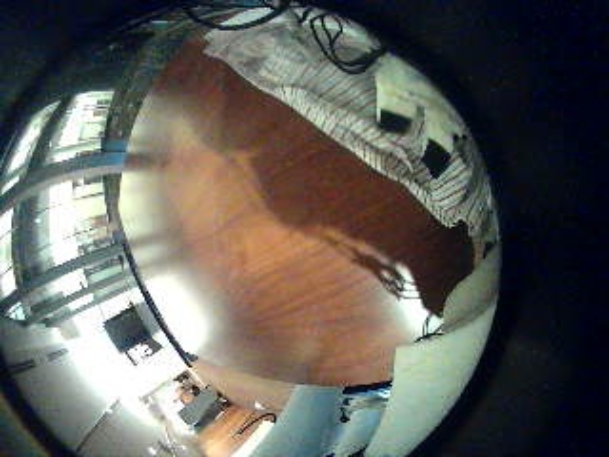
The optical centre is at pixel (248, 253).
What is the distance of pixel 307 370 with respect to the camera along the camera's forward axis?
0.417 feet

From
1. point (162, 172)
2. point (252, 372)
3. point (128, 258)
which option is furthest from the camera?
point (128, 258)

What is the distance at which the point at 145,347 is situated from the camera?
13.328 feet

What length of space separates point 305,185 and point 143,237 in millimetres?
358

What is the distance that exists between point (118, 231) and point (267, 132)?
56.89 inches

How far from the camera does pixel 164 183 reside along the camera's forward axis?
0.177 metres

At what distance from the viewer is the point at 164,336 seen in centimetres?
62.3

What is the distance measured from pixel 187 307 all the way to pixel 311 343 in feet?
0.731

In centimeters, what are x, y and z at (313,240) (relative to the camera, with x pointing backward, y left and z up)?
(-9.1, -4.4, 0.8)

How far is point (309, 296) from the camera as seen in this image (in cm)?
10.4

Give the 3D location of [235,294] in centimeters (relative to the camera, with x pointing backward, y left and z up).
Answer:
(-15.4, 1.5, -4.6)

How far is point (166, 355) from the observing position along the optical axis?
470.6 centimetres

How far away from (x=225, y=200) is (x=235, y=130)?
63 millimetres

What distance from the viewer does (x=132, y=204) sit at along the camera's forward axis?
302 millimetres

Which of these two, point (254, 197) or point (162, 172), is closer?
point (254, 197)

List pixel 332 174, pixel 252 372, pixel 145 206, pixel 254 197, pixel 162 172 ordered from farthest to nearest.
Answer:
pixel 145 206 → pixel 252 372 → pixel 162 172 → pixel 254 197 → pixel 332 174

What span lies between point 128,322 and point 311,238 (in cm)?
521.4

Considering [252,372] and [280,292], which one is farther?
[252,372]

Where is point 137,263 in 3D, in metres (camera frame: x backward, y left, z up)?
(-0.423, 0.388, -0.037)

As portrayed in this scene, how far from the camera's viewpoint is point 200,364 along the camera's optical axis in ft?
9.697

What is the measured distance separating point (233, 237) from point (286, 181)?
67mm

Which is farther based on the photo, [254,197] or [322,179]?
[254,197]

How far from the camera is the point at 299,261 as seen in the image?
0.101 metres
